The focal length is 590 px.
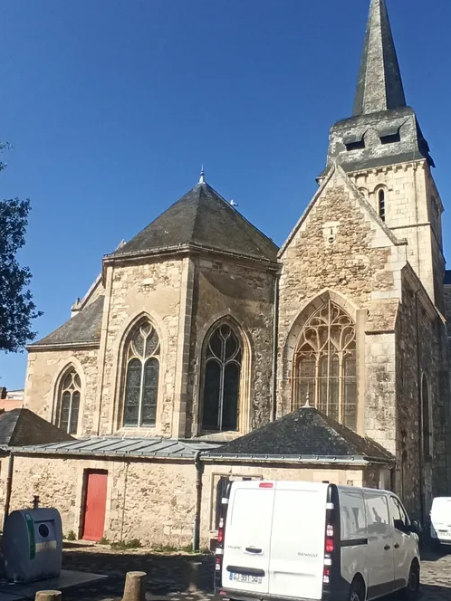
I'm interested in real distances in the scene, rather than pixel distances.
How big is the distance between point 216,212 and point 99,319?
264 inches

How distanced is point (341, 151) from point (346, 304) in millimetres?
16740

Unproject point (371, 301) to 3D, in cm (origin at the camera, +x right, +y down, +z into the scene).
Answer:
(473, 5, 1875)

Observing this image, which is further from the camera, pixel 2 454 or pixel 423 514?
pixel 423 514

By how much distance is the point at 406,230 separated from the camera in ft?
95.5

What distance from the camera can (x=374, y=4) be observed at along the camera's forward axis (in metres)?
38.7

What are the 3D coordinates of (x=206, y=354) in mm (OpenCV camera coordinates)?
(-587, 1749, 18936)

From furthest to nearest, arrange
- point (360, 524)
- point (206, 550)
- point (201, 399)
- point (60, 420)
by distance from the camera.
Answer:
1. point (60, 420)
2. point (201, 399)
3. point (206, 550)
4. point (360, 524)

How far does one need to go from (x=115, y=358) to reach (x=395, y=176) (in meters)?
18.5

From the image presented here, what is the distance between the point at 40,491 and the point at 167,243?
887cm

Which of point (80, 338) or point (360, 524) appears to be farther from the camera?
point (80, 338)

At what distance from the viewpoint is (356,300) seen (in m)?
19.1

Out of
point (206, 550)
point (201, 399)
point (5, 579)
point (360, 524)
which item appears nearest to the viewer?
point (360, 524)

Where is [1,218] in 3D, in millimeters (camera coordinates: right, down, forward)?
(-4375, -1590, 11884)

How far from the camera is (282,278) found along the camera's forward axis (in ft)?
68.4

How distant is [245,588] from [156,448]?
9086mm

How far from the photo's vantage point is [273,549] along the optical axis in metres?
7.86

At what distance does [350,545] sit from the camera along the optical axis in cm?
781

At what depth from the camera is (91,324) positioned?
2451 centimetres

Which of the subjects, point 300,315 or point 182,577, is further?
point 300,315

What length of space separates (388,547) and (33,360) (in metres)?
18.6

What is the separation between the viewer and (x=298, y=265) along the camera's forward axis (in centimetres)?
2064

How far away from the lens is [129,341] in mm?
19702
